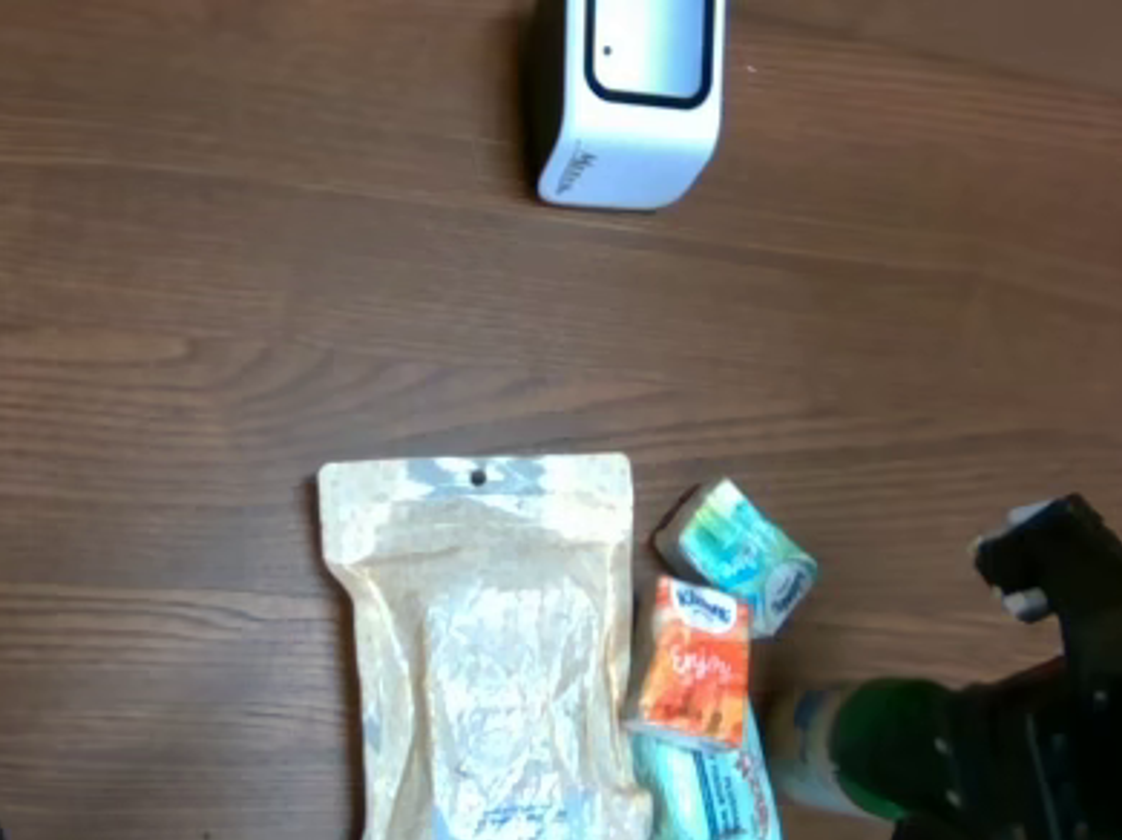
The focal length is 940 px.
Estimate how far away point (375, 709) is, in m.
0.42
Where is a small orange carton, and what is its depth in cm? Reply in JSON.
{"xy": [691, 706], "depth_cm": 43.7}
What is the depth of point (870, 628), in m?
0.53
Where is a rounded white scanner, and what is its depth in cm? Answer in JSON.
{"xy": [628, 56], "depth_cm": 46.8}
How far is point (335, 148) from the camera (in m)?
0.50
